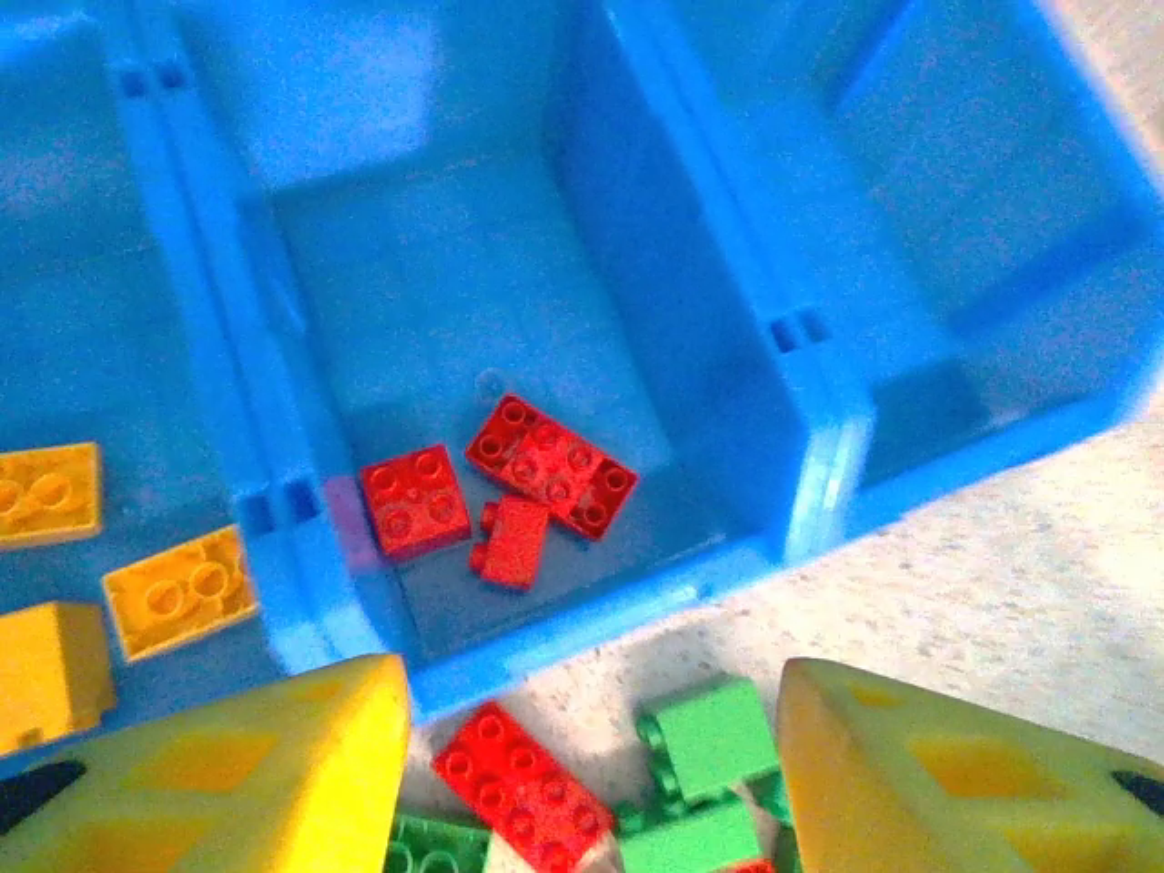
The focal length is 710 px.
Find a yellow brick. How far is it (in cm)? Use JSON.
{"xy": [50, 486], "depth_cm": 25.6}
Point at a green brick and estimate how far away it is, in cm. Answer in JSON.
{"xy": [710, 735], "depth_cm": 25.4}
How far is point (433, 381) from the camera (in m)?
0.304
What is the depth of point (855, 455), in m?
0.215
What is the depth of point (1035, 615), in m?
0.315
